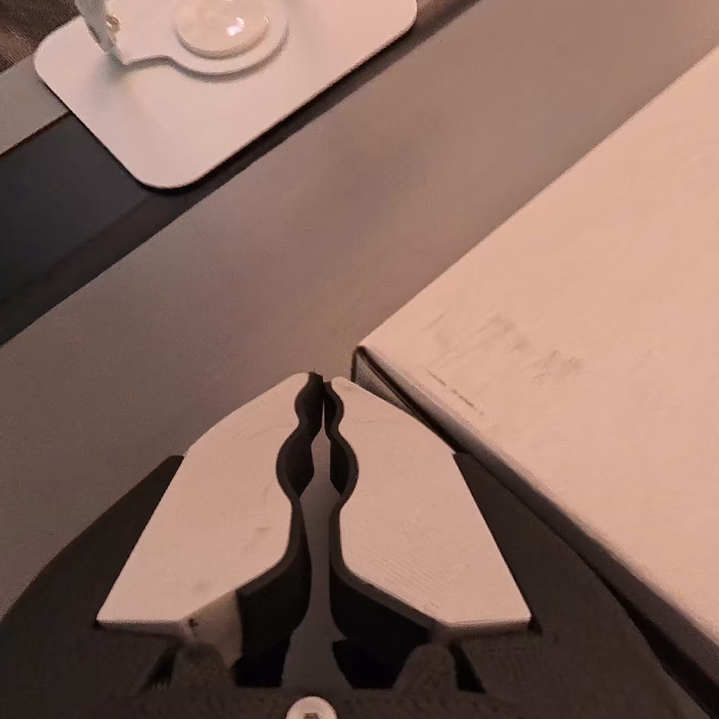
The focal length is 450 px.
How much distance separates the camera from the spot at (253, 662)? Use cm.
18 centimeters.

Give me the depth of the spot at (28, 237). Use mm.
265 millimeters.

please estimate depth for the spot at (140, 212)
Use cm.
27 centimeters.

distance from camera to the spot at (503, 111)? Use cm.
31 centimeters.

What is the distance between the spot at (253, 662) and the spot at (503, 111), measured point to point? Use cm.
34 centimeters.

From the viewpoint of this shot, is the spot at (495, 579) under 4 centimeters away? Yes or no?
No.

